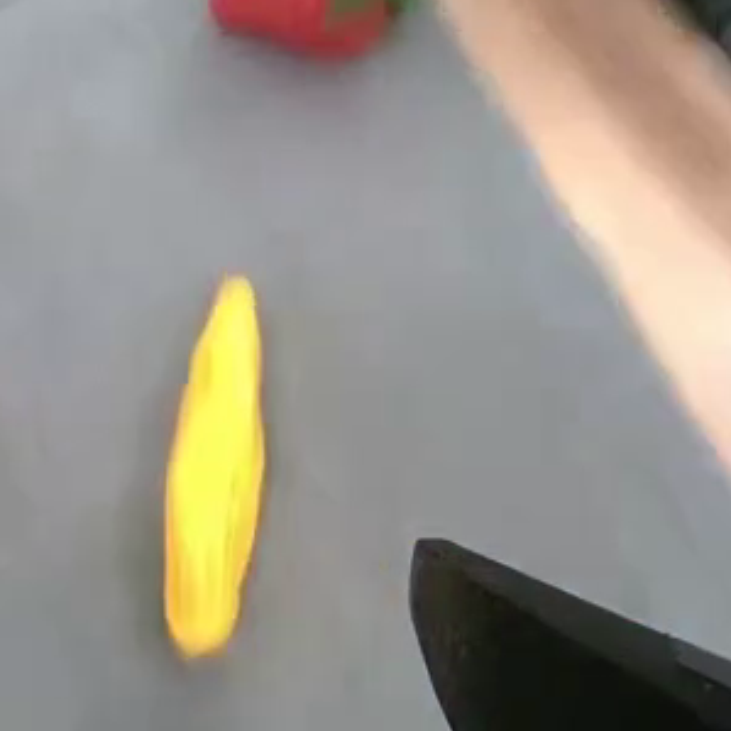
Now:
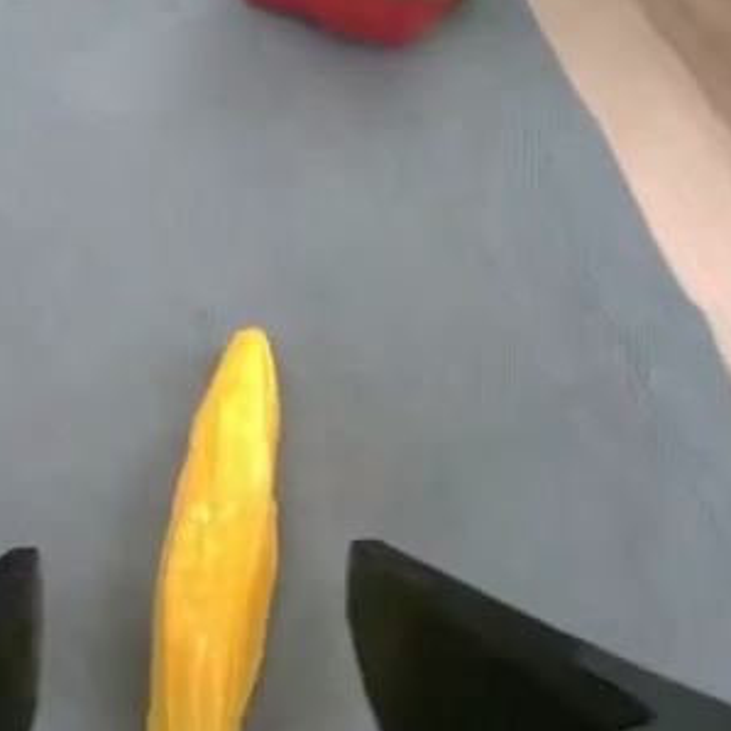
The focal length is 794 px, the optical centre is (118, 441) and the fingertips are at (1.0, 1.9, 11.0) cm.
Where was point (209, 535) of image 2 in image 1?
[207, 445]
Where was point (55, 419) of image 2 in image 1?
[80, 358]
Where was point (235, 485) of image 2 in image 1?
[227, 405]
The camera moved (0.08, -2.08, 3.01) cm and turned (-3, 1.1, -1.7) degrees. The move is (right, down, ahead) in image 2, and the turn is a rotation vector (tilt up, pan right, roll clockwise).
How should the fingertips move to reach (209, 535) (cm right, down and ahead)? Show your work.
Same point in image 1: (207, 445)
Lens distortion: small
With the camera's turn undone = (207, 445) rotated by (3, -1.1, 1.7) degrees = (192, 406)
Shift in y = 406 - 535 = -129 px
Pixels from centre = 406 - 441 = -35 px
Depth = (focal length * move down - pixels from centre * move ahead) / shift = (794 * (-2.08) - (-35) * 3.01) / (-129) = (-1651.52 - (-105.35)) / (-129) = -1546.17 / (-129) = 12.0 cm
Right of the camera = (x - centre x) * depth / focal length = (209 - 118) * 12.0 / 794 = 1.4 cm
Down from the camera = (y - centre y) * depth / focal length = (535 - 441) * 12.0 / 794 = 1.4 cm
Offset = (right, down, depth) - fingertips = (1.4, 1.4, 12.0) - (1.0, 1.9, 11.0) = (0.4, -0.5, 1.0) cm
Between the fingers? maybe
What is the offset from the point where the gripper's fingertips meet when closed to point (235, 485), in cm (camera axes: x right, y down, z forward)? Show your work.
Same point in image 1: (227, 405)
Lens distortion: small
With the camera's turn undone = (227, 405) rotated by (3, -1.1, 1.7) degrees = (214, 366)
Shift in y = 366 - 485 = -119 px
Pixels from centre = 366 - 441 = -75 px
Depth = (focal length * move down - pixels from centre * move ahead) / shift = (794 * (-2.08) - (-75) * 3.01) / (-119) = (-1651.52 - (-225.75)) / (-119) = -1425.77 / (-119) = 12.0 cm
Right of the camera = (x - centre x) * depth / focal length = (235 - 118) * 12.0 / 794 = 1.8 cm
Down from the camera = (y - centre y) * depth / focal length = (485 - 441) * 12.0 / 794 = 0.7 cm
Offset = (right, down, depth) - fingertips = (1.8, 0.7, 12.0) - (1.0, 1.9, 11.0) = (0.8, -1.2, 1.0) cm
Between the fingers? maybe
